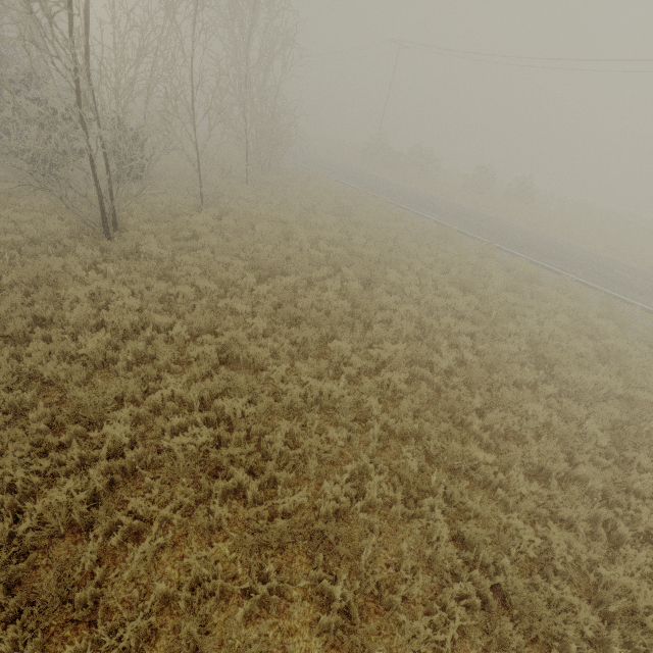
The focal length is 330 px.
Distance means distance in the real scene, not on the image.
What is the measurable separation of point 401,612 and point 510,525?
2368 mm

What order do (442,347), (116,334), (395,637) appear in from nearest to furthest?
(395,637)
(116,334)
(442,347)

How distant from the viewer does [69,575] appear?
3.75m

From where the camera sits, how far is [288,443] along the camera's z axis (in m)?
5.55

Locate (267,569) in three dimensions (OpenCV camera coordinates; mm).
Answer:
(-687, 2850, 3824)

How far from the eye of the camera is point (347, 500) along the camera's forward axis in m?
4.65

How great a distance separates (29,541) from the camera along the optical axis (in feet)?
12.6

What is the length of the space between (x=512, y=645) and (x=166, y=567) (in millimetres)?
4086

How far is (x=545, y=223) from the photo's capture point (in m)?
25.1

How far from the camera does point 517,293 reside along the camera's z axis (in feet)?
40.6

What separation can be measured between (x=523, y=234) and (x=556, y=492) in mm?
19216

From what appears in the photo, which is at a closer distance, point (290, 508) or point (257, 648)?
point (257, 648)

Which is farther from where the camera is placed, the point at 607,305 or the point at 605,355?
the point at 607,305

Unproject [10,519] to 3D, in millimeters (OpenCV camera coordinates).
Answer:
(-3733, 2285, 3859)

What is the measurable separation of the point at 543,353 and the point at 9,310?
1233cm

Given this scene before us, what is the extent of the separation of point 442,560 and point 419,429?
2120mm

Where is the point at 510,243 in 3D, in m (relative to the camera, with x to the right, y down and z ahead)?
(10.30, -4.65, 18.27)

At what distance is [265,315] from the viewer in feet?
26.2

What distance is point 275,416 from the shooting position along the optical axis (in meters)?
6.11

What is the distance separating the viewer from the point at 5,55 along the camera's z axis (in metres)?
16.5

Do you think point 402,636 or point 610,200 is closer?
point 402,636

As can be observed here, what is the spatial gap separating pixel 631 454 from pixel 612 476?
117 centimetres

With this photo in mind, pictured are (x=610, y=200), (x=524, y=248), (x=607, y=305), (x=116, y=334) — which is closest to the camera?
(x=116, y=334)
